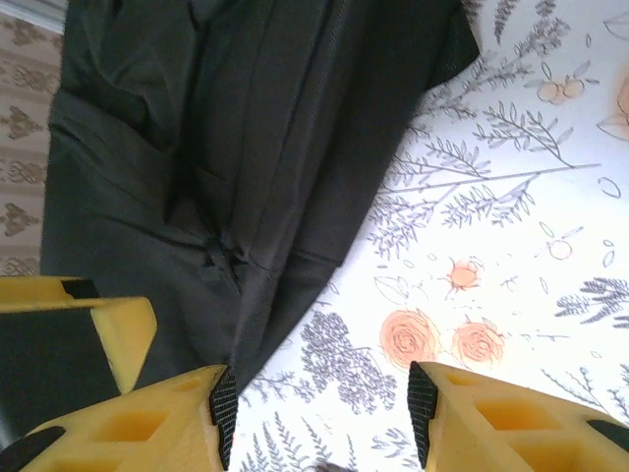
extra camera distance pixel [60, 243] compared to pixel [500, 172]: 5.7 inches
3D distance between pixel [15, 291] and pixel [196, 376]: 6.8 inches
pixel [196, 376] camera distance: 3.3 inches
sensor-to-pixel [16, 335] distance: 4.4 inches
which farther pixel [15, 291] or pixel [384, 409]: pixel [384, 409]
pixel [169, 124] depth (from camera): 9.4 inches
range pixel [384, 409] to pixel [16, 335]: 7.9 inches
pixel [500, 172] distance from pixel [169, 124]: 7.7 inches
